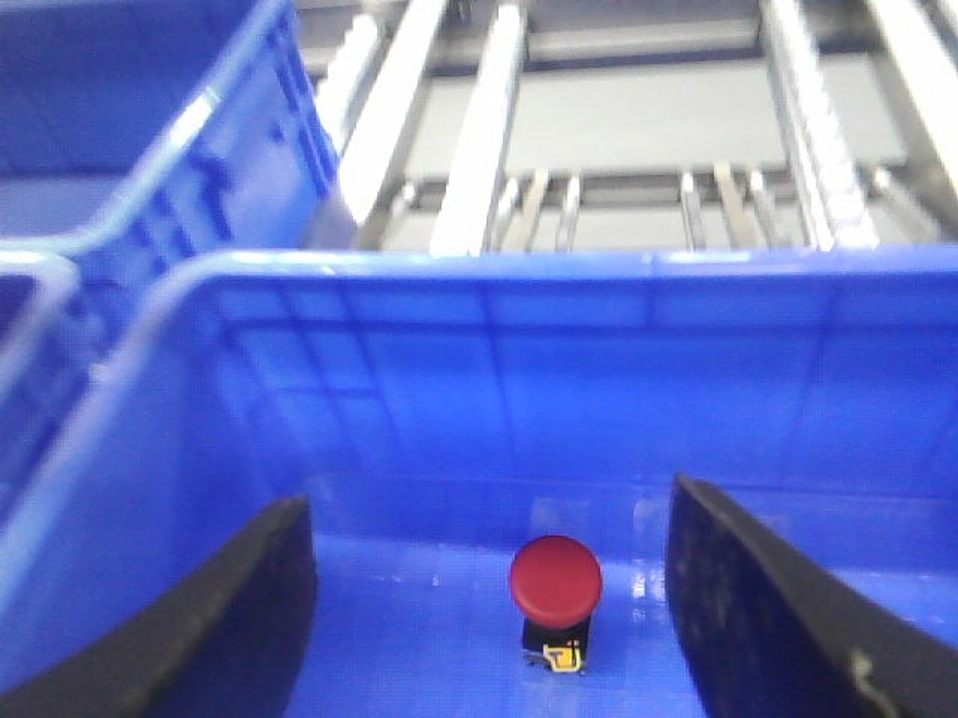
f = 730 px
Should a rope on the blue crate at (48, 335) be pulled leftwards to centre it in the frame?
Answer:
no
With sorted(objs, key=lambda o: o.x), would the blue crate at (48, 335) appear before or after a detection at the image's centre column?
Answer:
before
